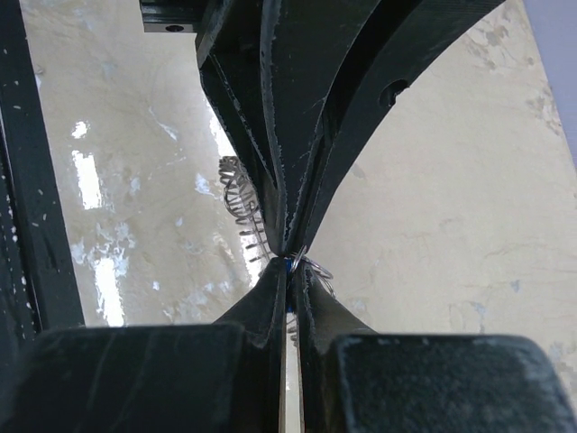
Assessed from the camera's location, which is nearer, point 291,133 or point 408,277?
point 291,133

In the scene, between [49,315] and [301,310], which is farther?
[49,315]

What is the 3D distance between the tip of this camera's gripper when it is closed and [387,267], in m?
0.31

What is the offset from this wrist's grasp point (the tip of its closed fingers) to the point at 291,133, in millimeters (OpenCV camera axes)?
(0, -42, -51)

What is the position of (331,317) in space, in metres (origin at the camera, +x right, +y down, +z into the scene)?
(0.008, 0.023, 0.084)

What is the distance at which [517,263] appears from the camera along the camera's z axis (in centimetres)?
49.3

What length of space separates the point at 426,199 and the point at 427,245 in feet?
0.20

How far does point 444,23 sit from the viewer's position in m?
0.08

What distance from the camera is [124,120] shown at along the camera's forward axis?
380mm

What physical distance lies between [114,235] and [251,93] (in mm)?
302

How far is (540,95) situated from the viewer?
0.55m

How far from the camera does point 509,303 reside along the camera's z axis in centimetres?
48.0

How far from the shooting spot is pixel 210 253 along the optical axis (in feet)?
1.26

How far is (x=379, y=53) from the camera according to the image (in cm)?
8.1

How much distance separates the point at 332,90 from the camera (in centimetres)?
9.9

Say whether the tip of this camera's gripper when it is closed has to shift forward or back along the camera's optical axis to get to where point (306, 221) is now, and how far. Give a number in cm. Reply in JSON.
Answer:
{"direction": "back", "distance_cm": 1.8}

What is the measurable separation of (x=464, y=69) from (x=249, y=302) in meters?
0.55

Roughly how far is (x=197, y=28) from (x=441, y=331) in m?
0.44

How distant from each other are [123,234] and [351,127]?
328 millimetres

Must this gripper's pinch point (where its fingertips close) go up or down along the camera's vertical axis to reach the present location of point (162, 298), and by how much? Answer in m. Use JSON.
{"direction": "down", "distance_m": 0.061}

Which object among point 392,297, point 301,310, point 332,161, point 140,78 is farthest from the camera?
point 392,297

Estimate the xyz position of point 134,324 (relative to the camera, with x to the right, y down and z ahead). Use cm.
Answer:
(-16.3, 10.3, 35.6)

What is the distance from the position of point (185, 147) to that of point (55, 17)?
0.19 metres

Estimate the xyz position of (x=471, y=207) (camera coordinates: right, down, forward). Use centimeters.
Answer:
(24.1, -1.9, 48.5)

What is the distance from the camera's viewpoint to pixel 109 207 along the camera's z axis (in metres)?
0.36

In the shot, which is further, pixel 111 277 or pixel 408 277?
pixel 408 277

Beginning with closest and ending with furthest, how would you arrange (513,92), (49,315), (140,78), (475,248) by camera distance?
1. (49,315)
2. (140,78)
3. (475,248)
4. (513,92)
